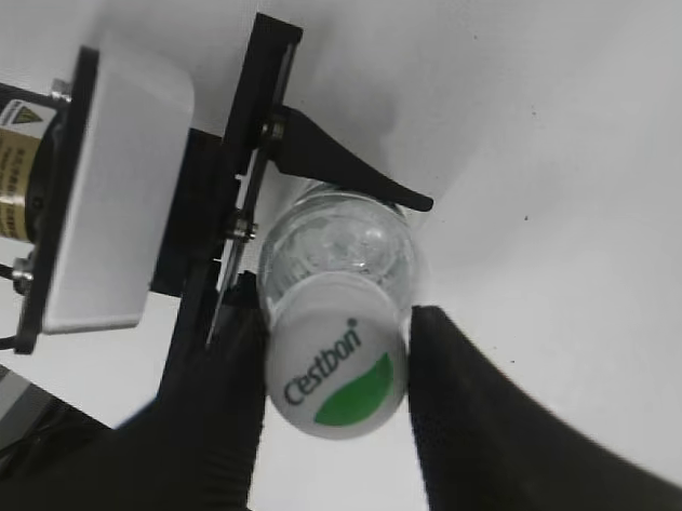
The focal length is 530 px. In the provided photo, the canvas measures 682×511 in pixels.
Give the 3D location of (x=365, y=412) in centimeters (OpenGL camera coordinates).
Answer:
(0.5, -3.2, -11.1)

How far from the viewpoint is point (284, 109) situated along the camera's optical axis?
0.659 feet

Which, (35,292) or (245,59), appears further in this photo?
(245,59)

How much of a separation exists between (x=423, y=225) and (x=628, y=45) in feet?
0.437

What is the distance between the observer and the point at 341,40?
266 mm

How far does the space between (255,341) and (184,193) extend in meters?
0.090

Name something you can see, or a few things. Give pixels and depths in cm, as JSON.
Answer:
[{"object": "white cap", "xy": [339, 370], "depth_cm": 10.9}, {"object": "bottle", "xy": [343, 247], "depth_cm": 16.8}]

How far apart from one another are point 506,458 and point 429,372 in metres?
0.034

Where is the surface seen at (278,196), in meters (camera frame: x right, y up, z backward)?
(-0.033, 0.032, -0.282)

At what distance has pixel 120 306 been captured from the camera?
0.134m

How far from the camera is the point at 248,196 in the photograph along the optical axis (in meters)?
0.209

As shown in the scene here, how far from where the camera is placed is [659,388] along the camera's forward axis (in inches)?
11.79

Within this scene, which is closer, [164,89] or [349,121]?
[164,89]

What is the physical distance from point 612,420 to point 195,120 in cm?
28.4

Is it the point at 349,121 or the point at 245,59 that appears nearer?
the point at 245,59

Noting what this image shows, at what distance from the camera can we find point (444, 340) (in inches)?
3.94

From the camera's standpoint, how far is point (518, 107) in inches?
10.61

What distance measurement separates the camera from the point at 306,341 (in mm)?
110
